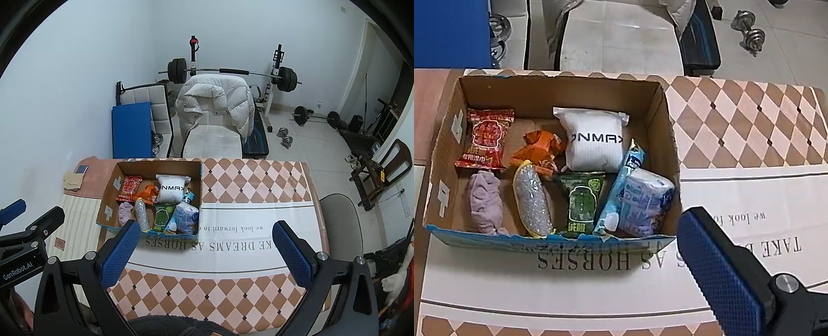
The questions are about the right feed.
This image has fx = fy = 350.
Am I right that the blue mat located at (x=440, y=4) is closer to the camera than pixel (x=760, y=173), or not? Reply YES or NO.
NO
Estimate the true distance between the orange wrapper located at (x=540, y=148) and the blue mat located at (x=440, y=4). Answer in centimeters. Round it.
about 69cm
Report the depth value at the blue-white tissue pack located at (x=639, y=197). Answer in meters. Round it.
about 0.47m
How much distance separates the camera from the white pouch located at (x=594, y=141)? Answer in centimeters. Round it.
about 53cm
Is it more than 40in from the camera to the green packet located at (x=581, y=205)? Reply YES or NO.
NO
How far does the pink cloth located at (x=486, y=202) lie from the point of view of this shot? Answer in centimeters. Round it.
about 47cm
